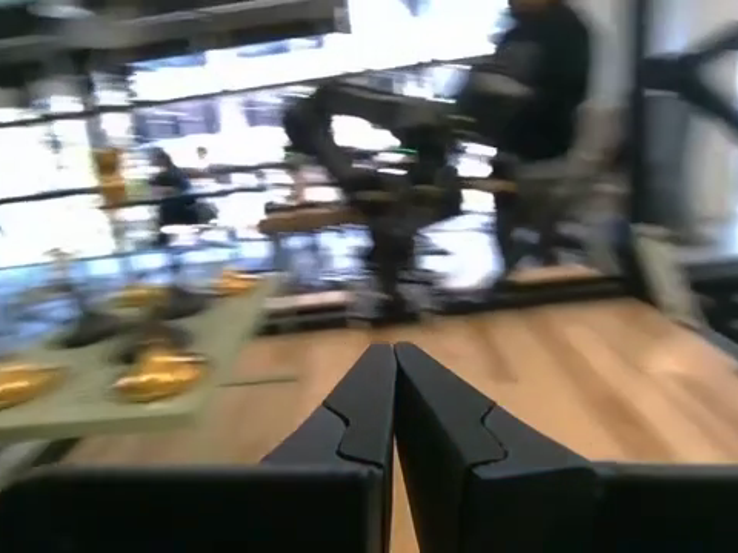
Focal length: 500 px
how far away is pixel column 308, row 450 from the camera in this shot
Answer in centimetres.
Somewhere near 6.1 centimetres.
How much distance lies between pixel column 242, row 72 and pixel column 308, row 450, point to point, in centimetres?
Looks like 295.6 centimetres.
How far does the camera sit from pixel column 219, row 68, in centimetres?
Around 268.6 centimetres.
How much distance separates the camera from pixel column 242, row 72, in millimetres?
It's roughly 2702 millimetres from the lens.
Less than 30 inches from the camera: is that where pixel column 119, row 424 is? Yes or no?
Yes
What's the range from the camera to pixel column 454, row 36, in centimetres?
246.8 centimetres from the camera.
